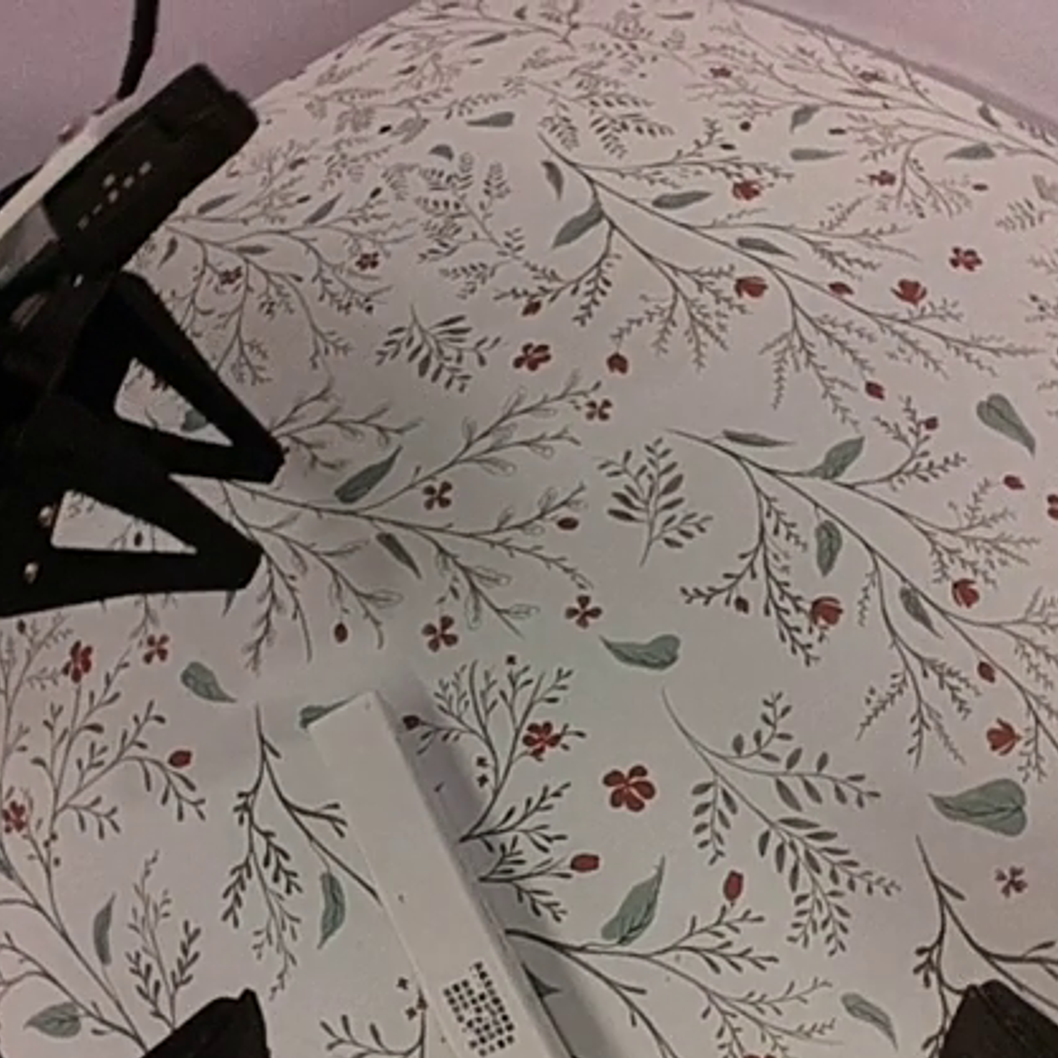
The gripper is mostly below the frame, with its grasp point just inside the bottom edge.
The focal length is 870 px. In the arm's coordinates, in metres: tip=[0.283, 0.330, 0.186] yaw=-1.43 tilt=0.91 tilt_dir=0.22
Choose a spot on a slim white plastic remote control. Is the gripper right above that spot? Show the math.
Slim white plastic remote control: pixel (475, 988)
Where the gripper would land: (665, 1025)
Error right in the image ~ -0.055 m
Error up in the image ~ 0.013 m
Image right, in the arm's axes = (cos(yaw), sin(yaw)) = (cos(-1.43), sin(-1.43)) = (0.140, -0.990)
Image up, in the arm's axes = (-sin(yaw), cos(yaw)) = (0.990, 0.140)
Move = error right * image right + error up * image up = -0.055 * (0.140, -0.990) + 0.013 * (0.990, 0.140) = (0.005, 0.056) m
Target = tip + move = (0.283, 0.330) + (0.005, 0.056) = (0.288, 0.386) m
Length of the move = sqrt(0.005**2 + 0.056**2) = 0.056 m
Lined up (within 0.02 m)? 0.056 >= 0.02, so no
